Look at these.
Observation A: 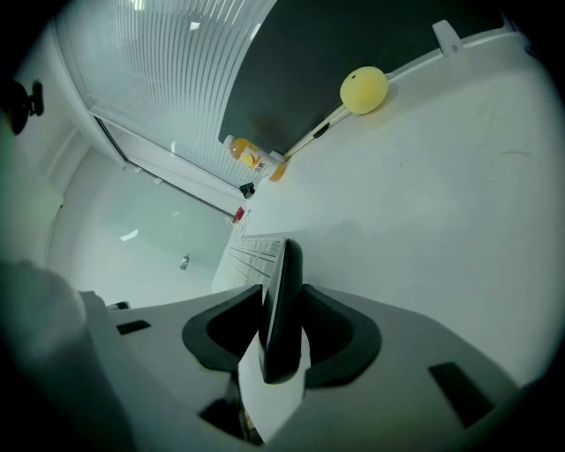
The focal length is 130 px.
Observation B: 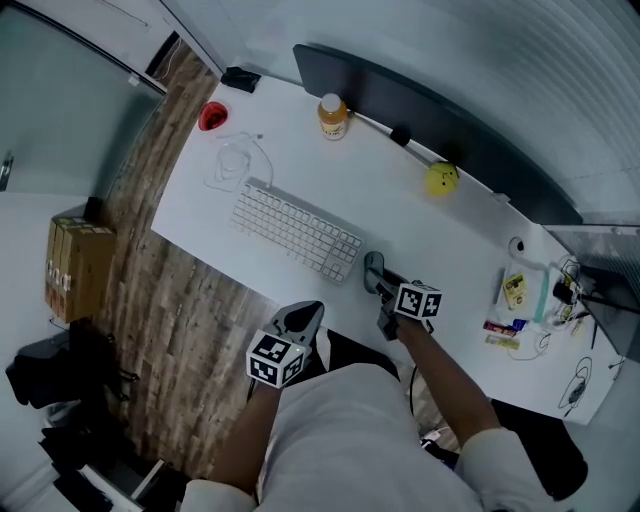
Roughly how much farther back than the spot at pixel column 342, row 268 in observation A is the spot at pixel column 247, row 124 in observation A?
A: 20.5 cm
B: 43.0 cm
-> A
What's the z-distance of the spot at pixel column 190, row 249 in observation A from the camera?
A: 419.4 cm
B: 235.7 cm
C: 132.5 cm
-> C
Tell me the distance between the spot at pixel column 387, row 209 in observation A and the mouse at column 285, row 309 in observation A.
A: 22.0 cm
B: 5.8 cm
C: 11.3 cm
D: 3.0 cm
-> C
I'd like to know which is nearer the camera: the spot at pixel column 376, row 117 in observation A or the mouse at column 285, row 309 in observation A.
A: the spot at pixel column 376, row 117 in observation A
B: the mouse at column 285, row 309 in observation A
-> B
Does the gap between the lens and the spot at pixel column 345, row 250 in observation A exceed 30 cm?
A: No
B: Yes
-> A
